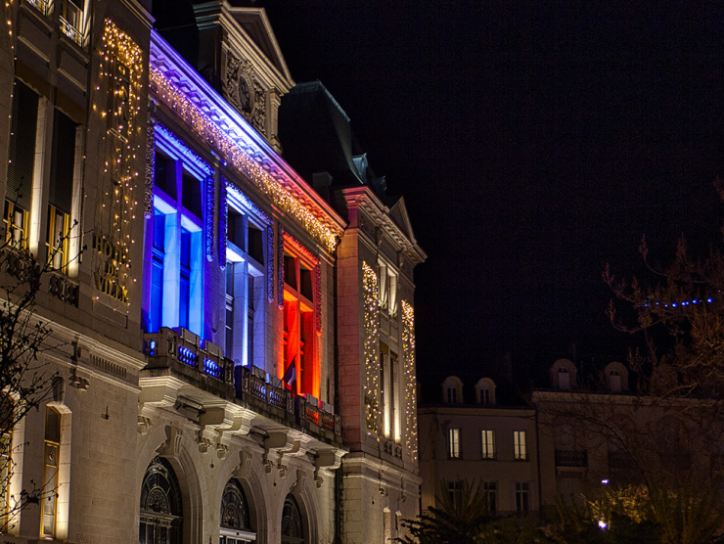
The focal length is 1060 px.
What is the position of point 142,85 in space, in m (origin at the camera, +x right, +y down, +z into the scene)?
(-5.57, -4.73, 26.70)

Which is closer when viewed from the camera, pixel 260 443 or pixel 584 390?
pixel 260 443

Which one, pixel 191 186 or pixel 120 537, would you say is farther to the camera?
pixel 191 186

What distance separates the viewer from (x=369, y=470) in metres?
42.4

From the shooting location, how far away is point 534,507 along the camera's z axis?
64.7 m

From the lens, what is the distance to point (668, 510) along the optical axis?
410 inches

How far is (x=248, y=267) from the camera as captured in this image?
115 feet

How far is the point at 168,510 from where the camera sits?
2879 cm

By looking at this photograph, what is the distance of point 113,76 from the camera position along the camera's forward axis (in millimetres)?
25255

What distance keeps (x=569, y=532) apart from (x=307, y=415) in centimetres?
2603

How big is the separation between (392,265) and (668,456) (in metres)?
15.3

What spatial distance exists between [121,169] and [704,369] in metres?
14.1

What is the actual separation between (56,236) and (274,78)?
1662cm

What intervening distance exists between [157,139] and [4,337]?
1503 centimetres

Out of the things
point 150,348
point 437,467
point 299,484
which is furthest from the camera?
point 437,467

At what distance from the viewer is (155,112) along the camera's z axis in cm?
2906

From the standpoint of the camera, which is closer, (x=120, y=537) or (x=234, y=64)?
(x=120, y=537)

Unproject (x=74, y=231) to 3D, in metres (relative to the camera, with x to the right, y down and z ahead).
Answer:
(-6.30, -0.89, 23.08)

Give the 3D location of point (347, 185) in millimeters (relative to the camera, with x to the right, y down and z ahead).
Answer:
(-602, -3651, 44542)

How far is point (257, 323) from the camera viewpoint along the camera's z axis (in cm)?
3552

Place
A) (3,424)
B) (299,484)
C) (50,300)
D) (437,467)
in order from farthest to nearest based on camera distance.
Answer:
(437,467) → (299,484) → (50,300) → (3,424)

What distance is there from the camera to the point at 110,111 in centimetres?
2495

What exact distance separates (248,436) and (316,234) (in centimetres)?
1095
